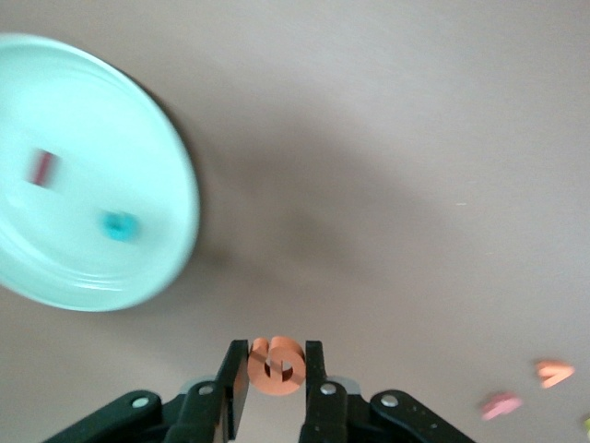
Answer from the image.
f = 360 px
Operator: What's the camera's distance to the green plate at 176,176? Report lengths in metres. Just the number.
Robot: 0.251
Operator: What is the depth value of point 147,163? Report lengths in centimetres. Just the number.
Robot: 26.2
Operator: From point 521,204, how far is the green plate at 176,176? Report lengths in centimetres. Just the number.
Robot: 25.0
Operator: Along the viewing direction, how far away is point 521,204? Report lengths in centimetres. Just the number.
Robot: 26.0
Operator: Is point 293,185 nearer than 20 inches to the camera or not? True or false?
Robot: true
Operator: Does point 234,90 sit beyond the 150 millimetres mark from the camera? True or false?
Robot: true
